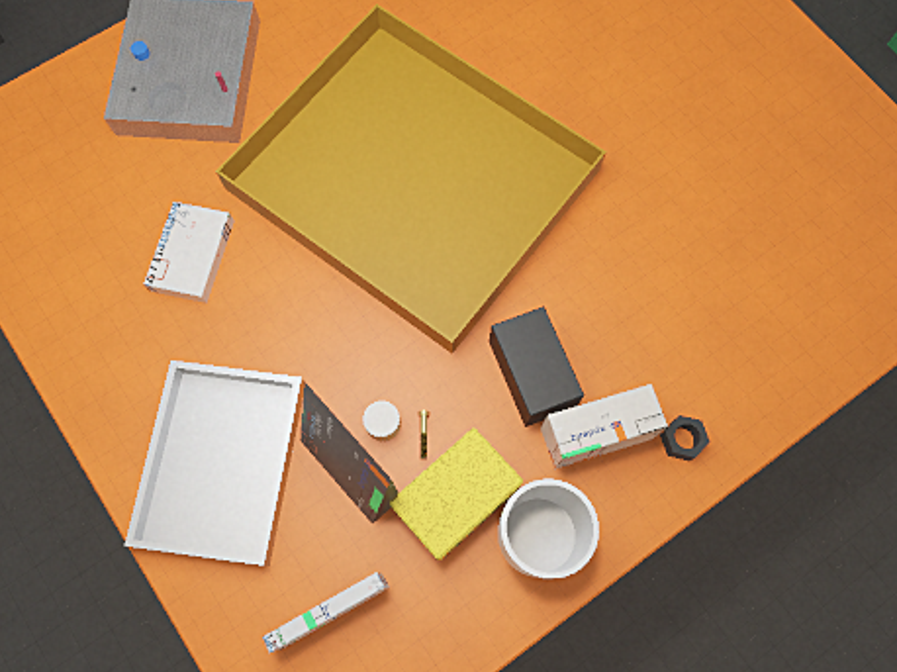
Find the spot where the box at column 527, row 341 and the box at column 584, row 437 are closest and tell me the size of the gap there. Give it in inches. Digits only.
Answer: 0.2
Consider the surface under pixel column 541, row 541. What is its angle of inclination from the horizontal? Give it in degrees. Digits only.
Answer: 0
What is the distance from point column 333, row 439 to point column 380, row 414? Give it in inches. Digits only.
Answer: 2.6
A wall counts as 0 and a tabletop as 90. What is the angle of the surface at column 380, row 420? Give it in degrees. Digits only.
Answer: 90
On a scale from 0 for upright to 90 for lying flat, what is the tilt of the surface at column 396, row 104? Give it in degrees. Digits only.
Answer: 90
